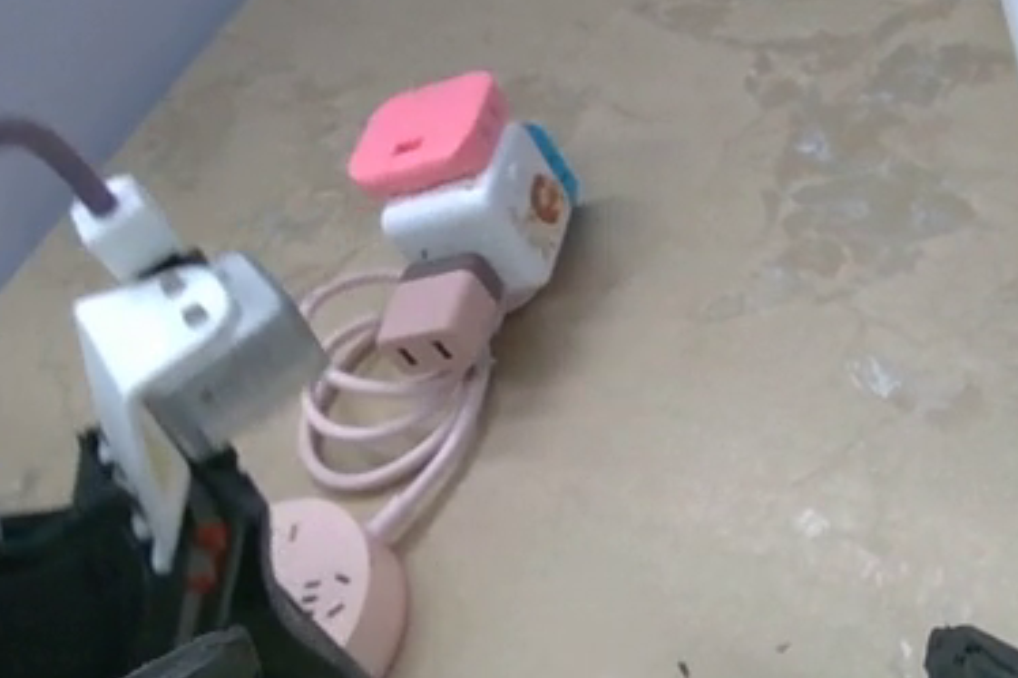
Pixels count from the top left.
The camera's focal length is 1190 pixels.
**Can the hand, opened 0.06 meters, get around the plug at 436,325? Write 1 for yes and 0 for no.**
1

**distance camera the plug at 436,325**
481 millimeters.

